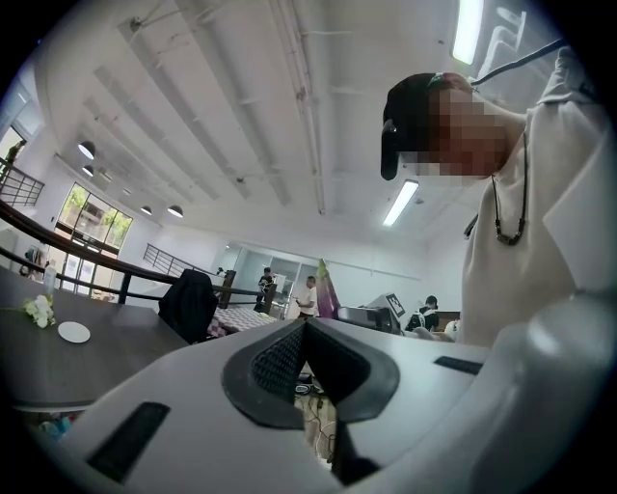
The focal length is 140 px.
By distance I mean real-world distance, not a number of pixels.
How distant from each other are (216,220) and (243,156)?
2655 millimetres

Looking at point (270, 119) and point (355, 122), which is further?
point (270, 119)

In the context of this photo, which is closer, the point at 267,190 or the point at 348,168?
the point at 348,168

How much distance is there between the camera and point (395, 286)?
2.94m

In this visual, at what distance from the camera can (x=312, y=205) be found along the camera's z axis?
388.8cm

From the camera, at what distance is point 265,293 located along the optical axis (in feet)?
10.10

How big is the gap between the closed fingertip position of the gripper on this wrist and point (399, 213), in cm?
258.1

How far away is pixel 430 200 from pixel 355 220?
1812 mm

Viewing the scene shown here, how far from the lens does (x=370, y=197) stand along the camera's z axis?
2.79 m

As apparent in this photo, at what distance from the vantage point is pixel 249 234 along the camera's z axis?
4.20 meters

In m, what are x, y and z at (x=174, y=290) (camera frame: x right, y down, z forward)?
(-1.005, 0.337, 0.861)

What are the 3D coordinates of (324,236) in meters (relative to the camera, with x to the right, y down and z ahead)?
(0.466, -0.251, 3.701)

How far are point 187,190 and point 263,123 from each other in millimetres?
4134

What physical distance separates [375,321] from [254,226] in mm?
4421

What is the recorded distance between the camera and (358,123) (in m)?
1.60

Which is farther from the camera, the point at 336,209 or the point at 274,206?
the point at 274,206

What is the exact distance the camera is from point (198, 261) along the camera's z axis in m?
4.30

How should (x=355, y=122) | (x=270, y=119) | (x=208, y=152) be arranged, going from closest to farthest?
(x=355, y=122)
(x=270, y=119)
(x=208, y=152)

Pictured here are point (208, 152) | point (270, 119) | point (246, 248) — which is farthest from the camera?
point (246, 248)

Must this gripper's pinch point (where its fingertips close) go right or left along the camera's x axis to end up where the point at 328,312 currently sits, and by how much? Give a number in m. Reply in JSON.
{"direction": "right", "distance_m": 0.030}

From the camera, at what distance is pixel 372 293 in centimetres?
298.7

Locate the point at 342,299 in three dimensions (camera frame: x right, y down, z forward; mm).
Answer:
(811, 1177, 3081)

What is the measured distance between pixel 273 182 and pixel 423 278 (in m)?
4.23

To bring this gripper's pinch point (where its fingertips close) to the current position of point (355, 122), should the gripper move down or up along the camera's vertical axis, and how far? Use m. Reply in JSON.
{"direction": "up", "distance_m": 1.765}

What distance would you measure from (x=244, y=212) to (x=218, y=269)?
211.9 centimetres

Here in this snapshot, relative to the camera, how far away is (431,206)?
2302 millimetres

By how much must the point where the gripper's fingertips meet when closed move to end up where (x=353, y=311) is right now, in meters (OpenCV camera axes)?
(0.070, 0.054, 0.114)
